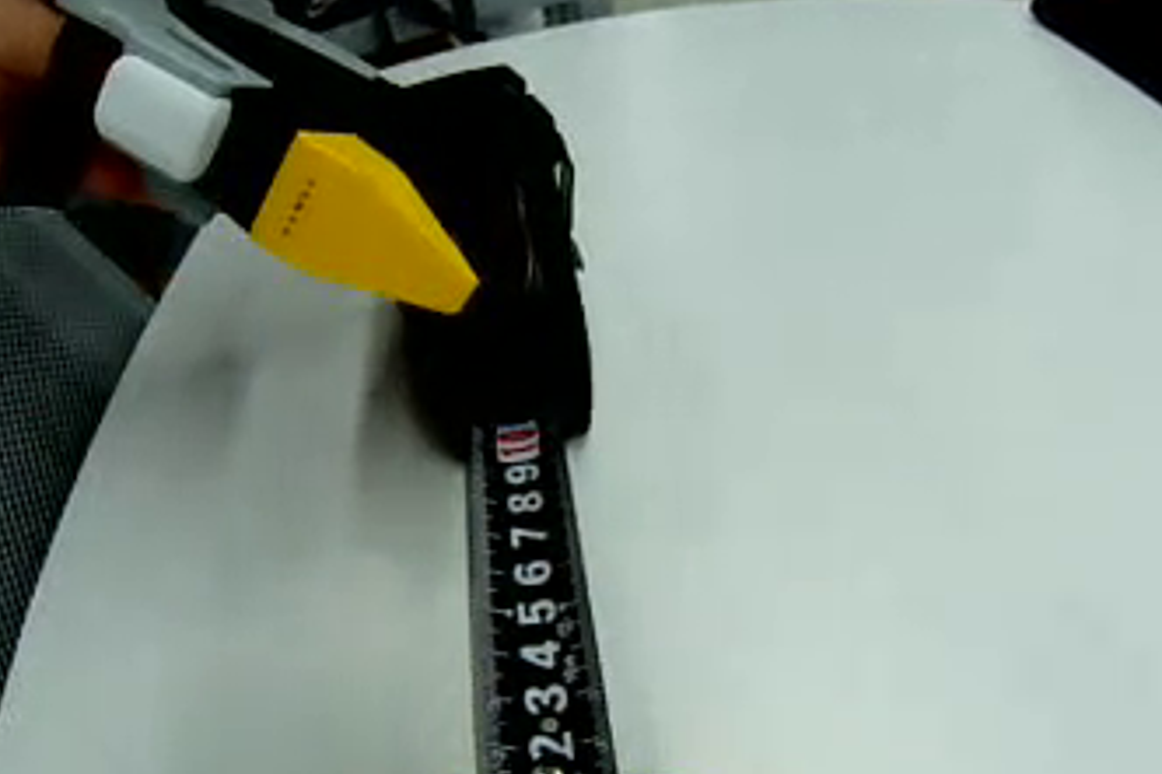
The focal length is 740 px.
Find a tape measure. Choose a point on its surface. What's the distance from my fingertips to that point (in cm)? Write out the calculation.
Where the fingertips would meet: pixel (585, 753), depth ≈ 12.5 cm
Tape measure: pixel (540, 698), depth ≈ 12.3 cm
Forward = object depth - fingertip depth = 12.3 - 12.5 = -0.2 cm
Right of the fingertips ≈ -0.8 cm
Down from the fingertips ≈ -1.2 cm
Total distance = √(forward² + right² + down²) = √((-0.2)² + (-0.8)² + (-1.2)²) = 1.5 cm
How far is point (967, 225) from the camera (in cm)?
24.5
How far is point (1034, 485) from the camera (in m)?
0.163
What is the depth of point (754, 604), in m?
0.155
